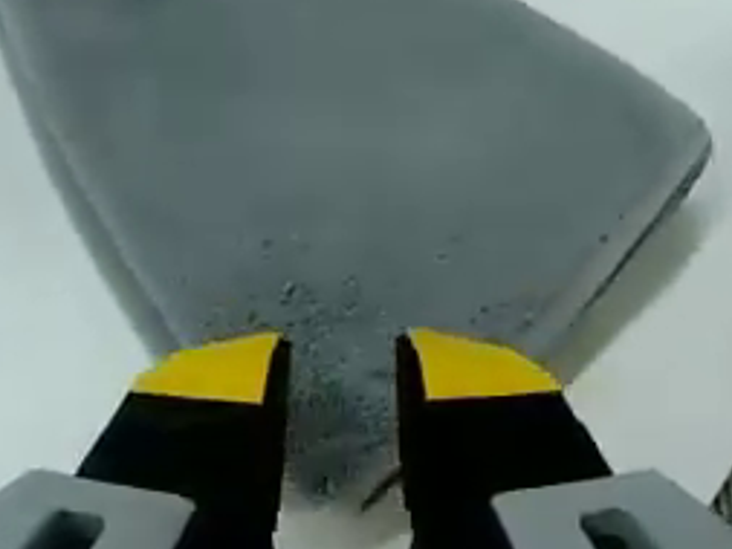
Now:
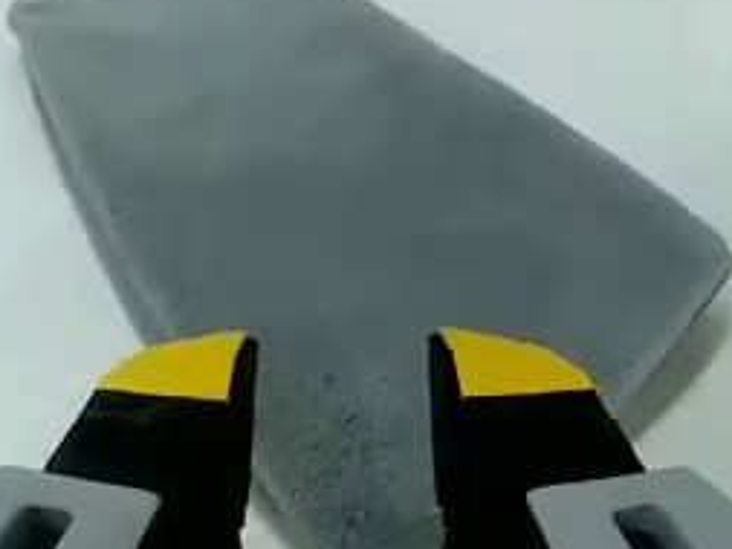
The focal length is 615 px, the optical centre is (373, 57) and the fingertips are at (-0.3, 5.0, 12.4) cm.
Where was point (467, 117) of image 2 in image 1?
[433, 6]
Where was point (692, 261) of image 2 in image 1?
[668, 138]
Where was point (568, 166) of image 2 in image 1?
[538, 53]
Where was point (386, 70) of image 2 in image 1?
out of view
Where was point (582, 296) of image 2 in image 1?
[552, 183]
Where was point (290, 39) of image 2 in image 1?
out of view
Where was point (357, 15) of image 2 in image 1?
out of view
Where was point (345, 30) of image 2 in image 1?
out of view
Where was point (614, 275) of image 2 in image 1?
[586, 160]
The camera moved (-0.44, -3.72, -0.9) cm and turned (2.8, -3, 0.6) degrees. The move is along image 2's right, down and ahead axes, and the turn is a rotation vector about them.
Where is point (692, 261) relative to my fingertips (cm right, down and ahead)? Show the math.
Same point in image 1: (668, 138)
Lens distortion: too large to triangulate
Depth ≈ 18.6 cm
Right of the camera ≈ 11.2 cm
Down from the camera ≈ 7.2 cm
Offset = (right, down, depth) - fingertips = (11.2, 7.2, 18.6) - (-0.3, 5.0, 12.4) = (11.5, 2.2, 6.2) cm
Between the fingers? no
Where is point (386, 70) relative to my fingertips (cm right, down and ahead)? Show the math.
Same point in image 1: out of view, so can't triangulate
Depth ≈ 29.6 cm
Right of the camera = (x - centre x) · depth / focal length = (386 - 373) · 29.6 / 615 = 0.6 cm
Down from the camera = (y - centre y) · depth / focal length = (70 - 57) · 29.6 / 615 = 0.6 cm
Offset = (right, down, depth) - fingertips = (0.6, 0.6, 29.6) - (-0.3, 5.0, 12.4) = (0.9, -4.4, 17.2) cm
Between the fingers? no
